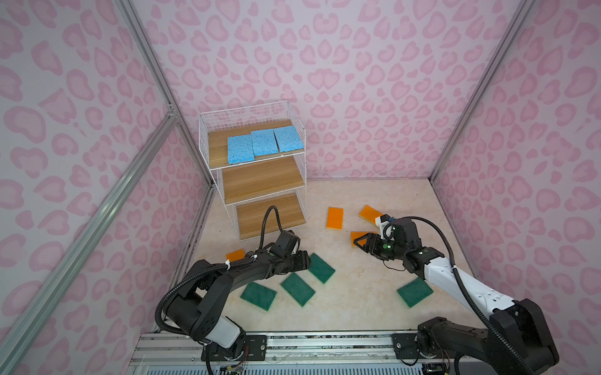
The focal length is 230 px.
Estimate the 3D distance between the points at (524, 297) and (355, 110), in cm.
88.3
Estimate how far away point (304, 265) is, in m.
0.810
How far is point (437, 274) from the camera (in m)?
0.563
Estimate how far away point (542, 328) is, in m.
0.418
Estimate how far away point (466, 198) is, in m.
1.022
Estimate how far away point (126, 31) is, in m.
0.723
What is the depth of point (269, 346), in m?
0.764
